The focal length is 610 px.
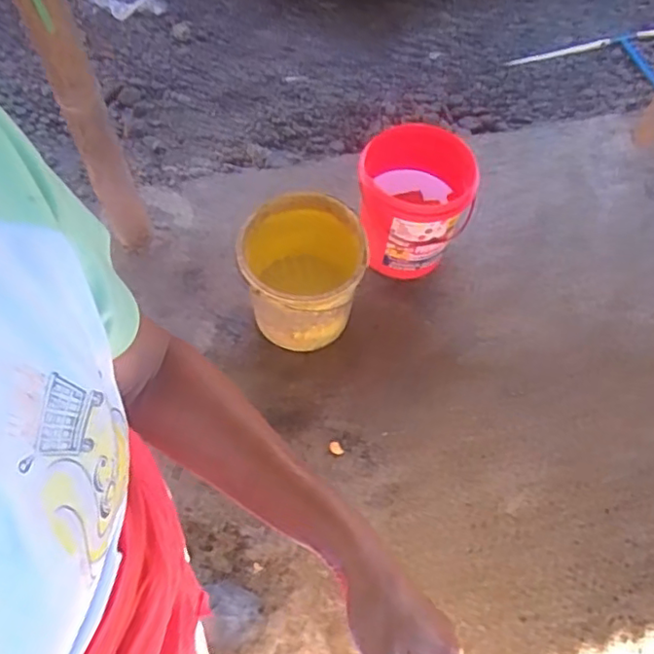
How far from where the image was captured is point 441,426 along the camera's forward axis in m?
1.492

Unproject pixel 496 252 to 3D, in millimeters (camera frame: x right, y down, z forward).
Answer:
(489, -214, 1754)

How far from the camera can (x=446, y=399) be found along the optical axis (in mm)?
1530

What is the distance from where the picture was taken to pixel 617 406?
1.518 m

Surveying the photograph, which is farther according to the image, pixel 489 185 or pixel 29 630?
pixel 489 185

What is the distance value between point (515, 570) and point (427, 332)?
23.68 inches

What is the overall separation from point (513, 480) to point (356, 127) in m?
1.296

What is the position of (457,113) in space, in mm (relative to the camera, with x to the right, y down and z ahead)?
(468, -764, 2181)

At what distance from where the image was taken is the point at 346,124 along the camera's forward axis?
210.8 cm

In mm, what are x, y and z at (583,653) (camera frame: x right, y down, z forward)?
(523, 666, 1243)

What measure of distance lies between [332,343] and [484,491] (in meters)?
0.511

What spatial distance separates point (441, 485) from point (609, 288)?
0.775 meters

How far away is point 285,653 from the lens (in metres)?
1.222

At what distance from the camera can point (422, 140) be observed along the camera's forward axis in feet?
5.064

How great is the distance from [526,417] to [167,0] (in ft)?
7.216

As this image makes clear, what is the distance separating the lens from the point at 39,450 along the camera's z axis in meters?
0.269

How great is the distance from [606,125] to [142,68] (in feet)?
5.431

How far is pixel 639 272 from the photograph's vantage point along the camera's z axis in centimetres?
173.9

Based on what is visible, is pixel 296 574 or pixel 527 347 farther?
pixel 527 347

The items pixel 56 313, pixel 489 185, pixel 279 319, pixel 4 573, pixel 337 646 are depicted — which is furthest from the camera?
pixel 489 185

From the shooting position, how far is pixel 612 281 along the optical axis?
172.9 centimetres

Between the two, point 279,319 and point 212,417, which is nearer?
point 212,417

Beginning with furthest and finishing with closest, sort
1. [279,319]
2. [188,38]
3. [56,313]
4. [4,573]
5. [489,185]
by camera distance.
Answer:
[188,38]
[489,185]
[279,319]
[56,313]
[4,573]
